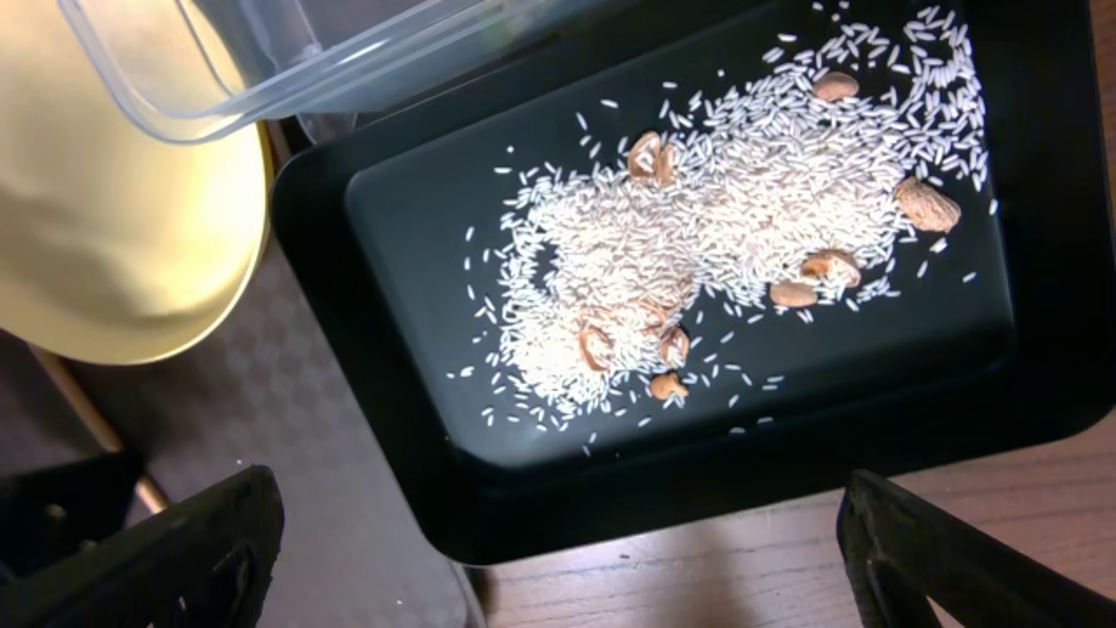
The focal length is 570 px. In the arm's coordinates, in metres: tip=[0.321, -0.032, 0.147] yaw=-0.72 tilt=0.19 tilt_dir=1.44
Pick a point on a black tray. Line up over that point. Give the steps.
Black tray: pixel (951, 375)
Where the gripper would land: (594, 298)
Error right in the image: about 0.151 m
Error up in the image: about -0.030 m
Image right, in the arm's axes = (cos(yaw), sin(yaw)) = (cos(-0.72), sin(-0.72)) = (0.752, -0.659)
Image up, in the arm's axes = (-sin(yaw), cos(yaw)) = (0.659, 0.752)
Move = error right * image right + error up * image up = 0.151 * (0.752, -0.659) + (-0.030) * (0.659, 0.752) = (0.094, -0.122) m
New position = tip + move = (0.321, -0.032) + (0.094, -0.122) = (0.415, -0.154) m
Length of the move = sqrt(0.094^2 + (-0.122)^2) = 0.154 m
Lined up to begin with (within 0.02 m)? 0.154 >= 0.02, so no
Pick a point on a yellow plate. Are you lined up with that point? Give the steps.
Yellow plate: pixel (133, 224)
Where the gripper would land: (594, 298)
Error right in the image: about -0.216 m
Error up in the image: about 0.029 m
Image right, in the arm's axes = (cos(yaw), sin(yaw)) = (cos(-0.72), sin(-0.72)) = (0.752, -0.659)
Image up, in the arm's axes = (-sin(yaw), cos(yaw)) = (0.659, 0.752)
Move = error right * image right + error up * image up = -0.216 * (0.752, -0.659) + 0.029 * (0.659, 0.752) = (-0.143, 0.164) m
New position = tip + move = (0.321, -0.032) + (-0.143, 0.164) = (0.178, 0.132) m
Length of the move = sqrt((-0.143)^2 + 0.164^2) = 0.218 m
Lined up (within 0.02 m)? 0.218 >= 0.02, so no
